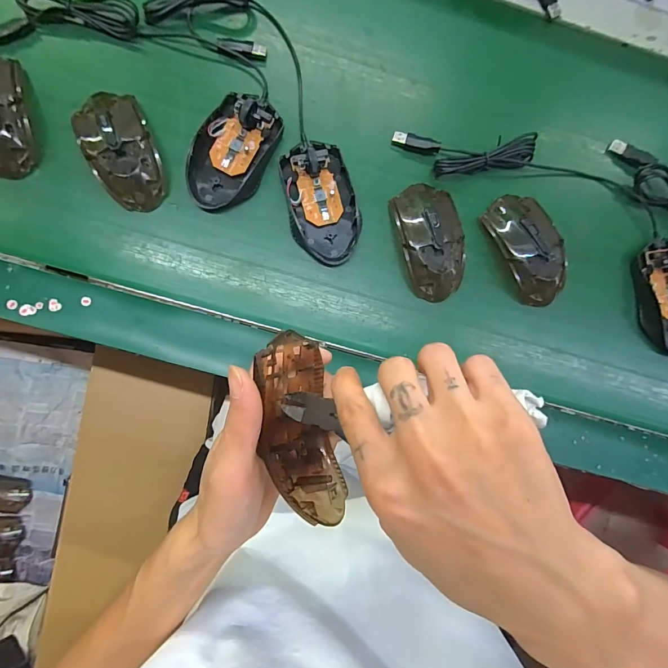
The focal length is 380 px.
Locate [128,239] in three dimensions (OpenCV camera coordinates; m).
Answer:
(-0.189, -0.087, 0.349)

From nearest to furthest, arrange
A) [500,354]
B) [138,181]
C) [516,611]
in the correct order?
[516,611], [138,181], [500,354]

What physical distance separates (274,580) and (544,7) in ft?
2.138

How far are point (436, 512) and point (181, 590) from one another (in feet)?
0.635

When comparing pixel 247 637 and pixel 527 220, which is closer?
pixel 247 637

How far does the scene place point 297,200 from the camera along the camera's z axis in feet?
1.163

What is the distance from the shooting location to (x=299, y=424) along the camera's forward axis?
25.0 cm

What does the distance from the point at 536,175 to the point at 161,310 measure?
0.394 meters

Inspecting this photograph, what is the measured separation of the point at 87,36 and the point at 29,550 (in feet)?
2.593

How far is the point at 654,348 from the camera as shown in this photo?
14.89 inches

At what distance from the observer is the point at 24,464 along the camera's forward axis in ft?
2.220

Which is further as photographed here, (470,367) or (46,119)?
(46,119)

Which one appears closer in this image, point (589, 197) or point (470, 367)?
point (470, 367)

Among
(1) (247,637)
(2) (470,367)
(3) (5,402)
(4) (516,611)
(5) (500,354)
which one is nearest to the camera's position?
(4) (516,611)

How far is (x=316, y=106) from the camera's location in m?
0.368

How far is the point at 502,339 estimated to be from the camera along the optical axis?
0.373 m

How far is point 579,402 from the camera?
37.6cm

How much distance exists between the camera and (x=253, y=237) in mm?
355

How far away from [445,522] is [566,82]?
555 mm

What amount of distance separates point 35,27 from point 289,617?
56.4cm

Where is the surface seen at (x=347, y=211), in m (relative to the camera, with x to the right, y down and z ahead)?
(0.013, -0.117, 0.361)

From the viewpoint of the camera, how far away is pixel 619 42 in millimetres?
416

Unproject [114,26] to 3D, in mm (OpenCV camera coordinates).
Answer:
(-205, -287, 353)
